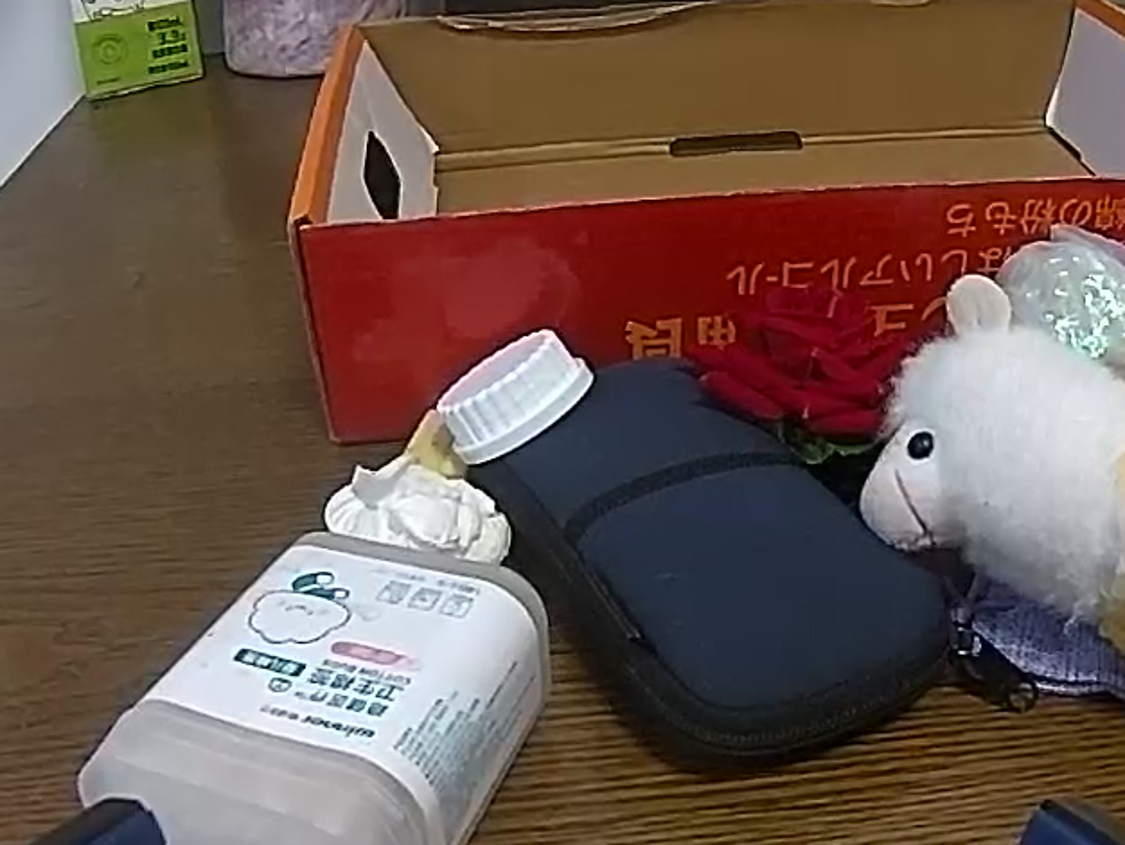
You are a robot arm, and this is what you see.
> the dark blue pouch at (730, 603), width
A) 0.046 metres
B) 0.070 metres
B
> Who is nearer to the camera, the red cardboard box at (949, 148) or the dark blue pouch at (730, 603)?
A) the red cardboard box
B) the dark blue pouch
B
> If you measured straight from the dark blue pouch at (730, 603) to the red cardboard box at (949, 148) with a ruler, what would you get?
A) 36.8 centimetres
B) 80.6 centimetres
A
